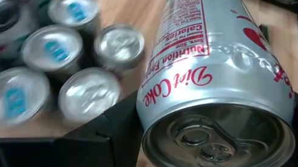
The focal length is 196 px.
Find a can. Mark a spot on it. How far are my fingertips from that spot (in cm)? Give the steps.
Where the fingertips would meet: pixel (194, 97), depth ≈ 11.0 cm
Can: pixel (216, 79), depth ≈ 6.4 cm
Ahead = object depth - fingertip depth = 6.4 - 11.0 = -4.6 cm
Right of the fingertips ≈ 0.3 cm
Down from the fingertips ≈ -1.4 cm
Straight-line distance = sqrt(ahead^2 + right^2 + down^2) = sqrt((-4.6)^2 + 0.3^2 + (-1.4)^2) = 4.8 cm
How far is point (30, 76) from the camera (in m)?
0.181
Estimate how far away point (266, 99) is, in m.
0.063
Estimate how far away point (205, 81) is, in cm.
6.4
